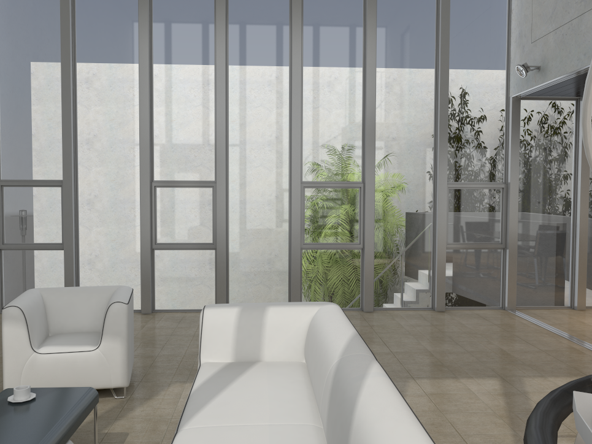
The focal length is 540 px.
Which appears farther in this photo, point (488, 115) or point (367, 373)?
point (488, 115)

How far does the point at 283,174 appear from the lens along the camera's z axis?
6.76 meters

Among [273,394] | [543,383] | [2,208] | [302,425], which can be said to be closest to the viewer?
[302,425]

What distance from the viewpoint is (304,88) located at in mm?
6726

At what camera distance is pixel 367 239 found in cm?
675

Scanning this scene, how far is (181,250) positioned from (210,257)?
0.36 metres

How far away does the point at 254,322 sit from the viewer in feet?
11.7

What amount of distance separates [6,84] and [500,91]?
6.07 meters

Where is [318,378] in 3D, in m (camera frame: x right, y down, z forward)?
(0.11, 0.78, 2.72)

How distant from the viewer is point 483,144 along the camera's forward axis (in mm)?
6895

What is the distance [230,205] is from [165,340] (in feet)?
6.51

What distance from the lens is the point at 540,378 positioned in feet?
14.2

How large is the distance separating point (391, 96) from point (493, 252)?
2373 millimetres

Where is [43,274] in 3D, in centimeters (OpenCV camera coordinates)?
(-309, 64, 665)

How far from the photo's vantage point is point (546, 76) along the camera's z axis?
5953mm

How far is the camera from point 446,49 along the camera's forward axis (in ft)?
22.0

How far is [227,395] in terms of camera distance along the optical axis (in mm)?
2880

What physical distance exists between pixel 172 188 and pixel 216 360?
3572 millimetres

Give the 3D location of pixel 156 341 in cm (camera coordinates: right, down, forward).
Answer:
(-138, 118, 537)

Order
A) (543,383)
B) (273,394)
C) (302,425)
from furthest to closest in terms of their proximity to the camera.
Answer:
(543,383), (273,394), (302,425)

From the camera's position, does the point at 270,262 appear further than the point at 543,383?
Yes

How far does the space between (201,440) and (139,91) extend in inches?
199

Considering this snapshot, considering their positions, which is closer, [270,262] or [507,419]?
[507,419]
